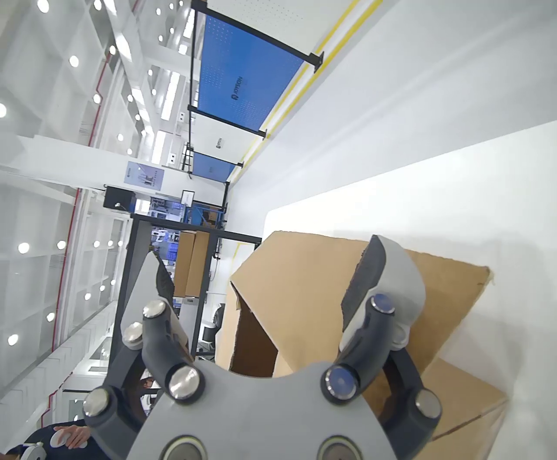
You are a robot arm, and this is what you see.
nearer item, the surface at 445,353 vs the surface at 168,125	The surface at 445,353.
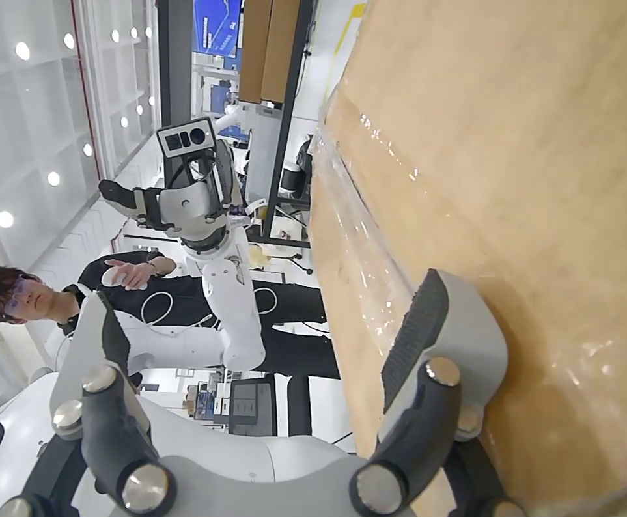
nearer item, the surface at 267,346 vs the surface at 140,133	The surface at 267,346.
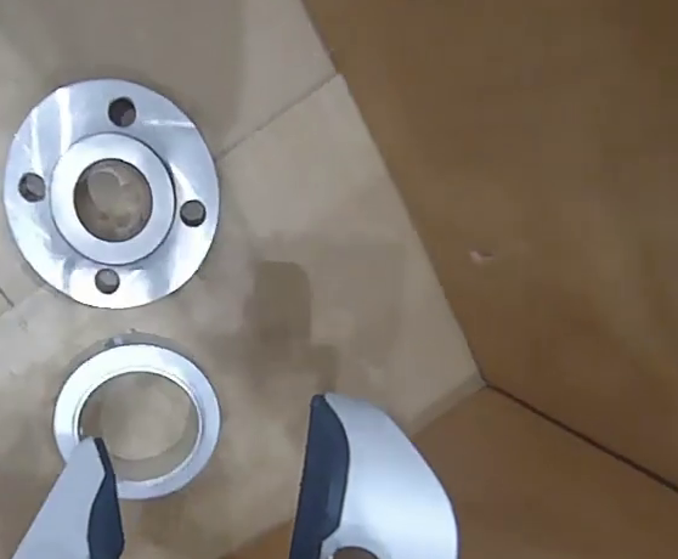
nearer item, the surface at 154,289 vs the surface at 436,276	The surface at 154,289.
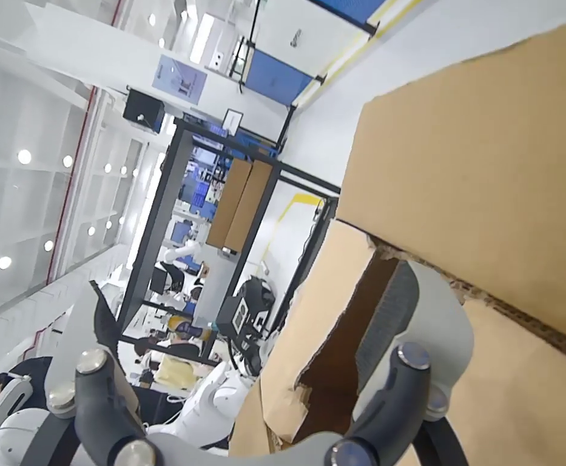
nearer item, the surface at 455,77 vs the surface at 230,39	The surface at 455,77.
